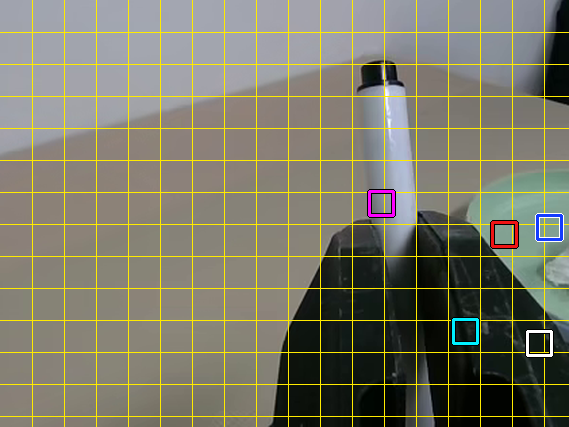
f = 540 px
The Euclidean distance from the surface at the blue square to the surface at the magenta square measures 33.6cm.
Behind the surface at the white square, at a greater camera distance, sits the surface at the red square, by 31.1cm.
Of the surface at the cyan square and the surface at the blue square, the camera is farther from the surface at the blue square.
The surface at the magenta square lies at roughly 9.3cm from the camera.
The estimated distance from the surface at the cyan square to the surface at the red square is 33.8cm.
